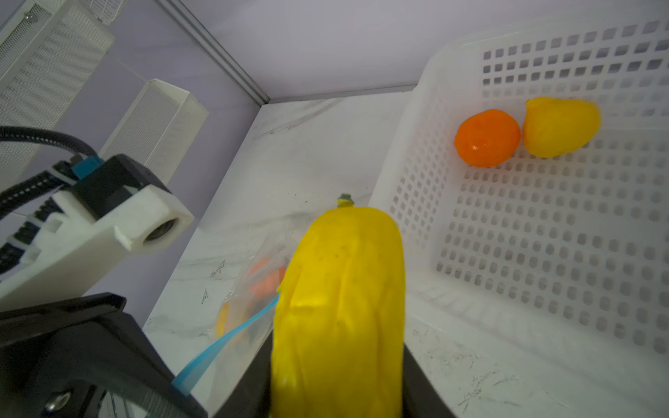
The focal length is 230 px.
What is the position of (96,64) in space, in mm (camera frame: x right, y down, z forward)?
(-371, -204, 372)

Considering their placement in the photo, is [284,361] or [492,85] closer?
[284,361]

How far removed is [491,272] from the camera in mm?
240

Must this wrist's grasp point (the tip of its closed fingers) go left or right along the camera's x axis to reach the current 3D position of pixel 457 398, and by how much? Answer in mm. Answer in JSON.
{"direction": "right", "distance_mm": 120}

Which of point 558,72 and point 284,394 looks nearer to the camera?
point 284,394

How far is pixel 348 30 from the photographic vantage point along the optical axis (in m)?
0.39

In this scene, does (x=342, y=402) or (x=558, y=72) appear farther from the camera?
(x=558, y=72)

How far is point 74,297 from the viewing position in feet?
0.47

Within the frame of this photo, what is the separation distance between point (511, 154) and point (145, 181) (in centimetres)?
32.7

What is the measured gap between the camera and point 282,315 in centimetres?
6.9

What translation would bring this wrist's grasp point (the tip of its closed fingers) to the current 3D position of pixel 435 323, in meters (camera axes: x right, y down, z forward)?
(0.074, 0.028, 0.069)

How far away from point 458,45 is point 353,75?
254 mm

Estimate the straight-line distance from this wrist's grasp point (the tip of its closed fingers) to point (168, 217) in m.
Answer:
0.10

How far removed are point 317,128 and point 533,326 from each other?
1.440 ft

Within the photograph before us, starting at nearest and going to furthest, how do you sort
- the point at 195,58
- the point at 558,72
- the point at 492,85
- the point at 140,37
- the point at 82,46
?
the point at 558,72 < the point at 492,85 < the point at 82,46 < the point at 140,37 < the point at 195,58

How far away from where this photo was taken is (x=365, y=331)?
0.06 metres

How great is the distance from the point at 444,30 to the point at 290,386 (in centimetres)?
41.0

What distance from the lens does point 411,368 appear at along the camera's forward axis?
69 mm

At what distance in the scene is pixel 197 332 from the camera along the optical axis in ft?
1.47

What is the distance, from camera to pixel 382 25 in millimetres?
359

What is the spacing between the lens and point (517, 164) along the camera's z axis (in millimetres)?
267

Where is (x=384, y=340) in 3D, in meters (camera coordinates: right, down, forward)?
(0.015, 0.036, 0.065)

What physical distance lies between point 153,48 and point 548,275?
30.02 inches

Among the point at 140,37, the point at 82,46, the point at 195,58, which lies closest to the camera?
the point at 82,46

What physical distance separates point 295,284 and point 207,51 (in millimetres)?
706

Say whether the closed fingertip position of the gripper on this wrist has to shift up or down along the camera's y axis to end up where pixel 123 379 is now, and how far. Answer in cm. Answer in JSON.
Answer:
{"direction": "down", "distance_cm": 2.9}

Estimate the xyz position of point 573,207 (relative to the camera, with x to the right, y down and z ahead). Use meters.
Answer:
(0.234, 0.005, 0.226)
